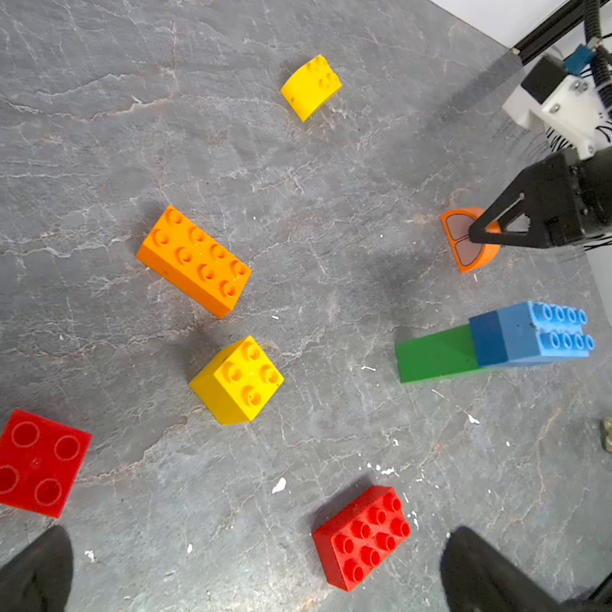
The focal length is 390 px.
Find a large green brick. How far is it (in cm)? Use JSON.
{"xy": [434, 356], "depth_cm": 29.5}
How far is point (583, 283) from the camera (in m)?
0.579
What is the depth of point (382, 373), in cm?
31.4
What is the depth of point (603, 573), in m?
0.411
